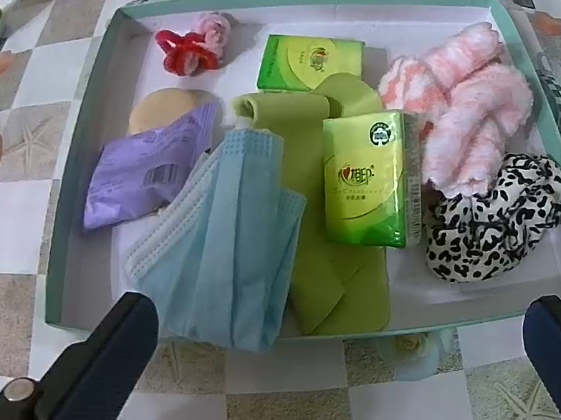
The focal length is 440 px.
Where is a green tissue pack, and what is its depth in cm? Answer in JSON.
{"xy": [370, 152], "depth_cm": 20.6}
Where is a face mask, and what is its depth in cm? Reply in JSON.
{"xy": [215, 265], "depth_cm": 16.3}
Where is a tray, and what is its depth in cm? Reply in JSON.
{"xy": [398, 23], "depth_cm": 32.5}
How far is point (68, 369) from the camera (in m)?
0.070
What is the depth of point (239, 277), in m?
0.163
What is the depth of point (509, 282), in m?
0.231
